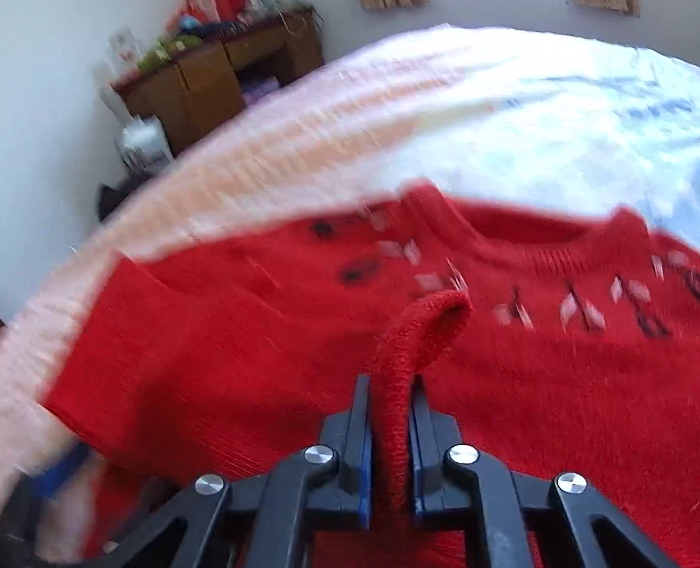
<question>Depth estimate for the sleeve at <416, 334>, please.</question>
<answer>About 10.9 cm.</answer>
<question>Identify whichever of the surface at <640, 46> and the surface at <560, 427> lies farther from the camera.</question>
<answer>The surface at <640, 46> is further.</answer>
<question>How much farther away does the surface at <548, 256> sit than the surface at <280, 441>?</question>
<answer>The surface at <548, 256> sits 3.6 cm further back.</answer>
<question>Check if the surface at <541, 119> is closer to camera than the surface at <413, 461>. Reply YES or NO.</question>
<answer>NO</answer>
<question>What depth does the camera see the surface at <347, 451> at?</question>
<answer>I'd say 8.0 cm.</answer>
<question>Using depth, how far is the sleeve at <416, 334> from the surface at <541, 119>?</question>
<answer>I get 32.3 cm.</answer>
